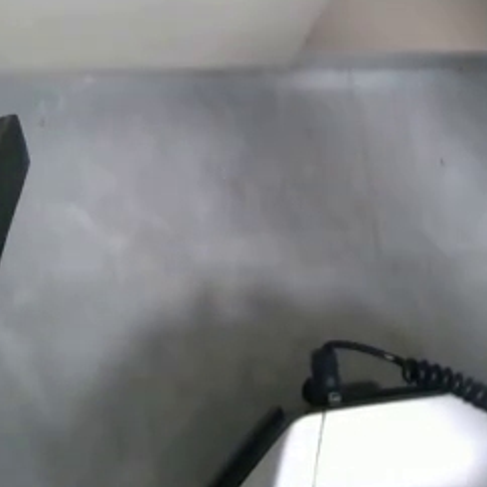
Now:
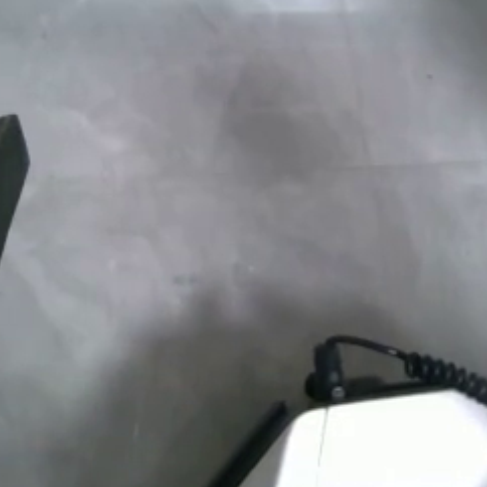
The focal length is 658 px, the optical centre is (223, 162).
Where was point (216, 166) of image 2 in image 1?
[222, 260]
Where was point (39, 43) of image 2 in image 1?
[38, 130]
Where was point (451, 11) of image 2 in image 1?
[464, 91]
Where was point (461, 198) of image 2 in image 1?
[476, 291]
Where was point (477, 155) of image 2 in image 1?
out of view
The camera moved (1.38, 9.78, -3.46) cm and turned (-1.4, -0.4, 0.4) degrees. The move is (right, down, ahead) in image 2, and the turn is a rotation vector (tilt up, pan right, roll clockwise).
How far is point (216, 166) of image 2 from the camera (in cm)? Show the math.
In image 1: (222, 260)
Lens distortion: small
Without the rotation = (222, 260) rotated by (1.4, 0.4, -0.4) degrees = (227, 244)
Shift in y = 244 - 166 = 78 px
Pixels from centre = 244 - 162 = 82 px
Depth = (focal length * move down - pixels from centre * move ahead) / shift = (658 * 9.78 - 82 * (-3.46)) / 78 = (6435.24 - (-283.72)) / 78 = 6718.96 / 78 = 86.1 cm
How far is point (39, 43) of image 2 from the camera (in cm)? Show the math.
In image 1: (38, 130)
Lens distortion: small
Without the rotation = (38, 130) rotated by (1.4, 0.4, -0.4) degrees = (42, 115)
Shift in y = 115 - 43 = 72 px
Pixels from centre = 115 - 162 = -47 px
Depth = (focal length * move down - pixels from centre * move ahead) / shift = (658 * 9.78 - (-47) * (-3.46)) / 72 = (6435.24 - 162.62) / 72 = 6272.62 / 72 = 87.1 cm
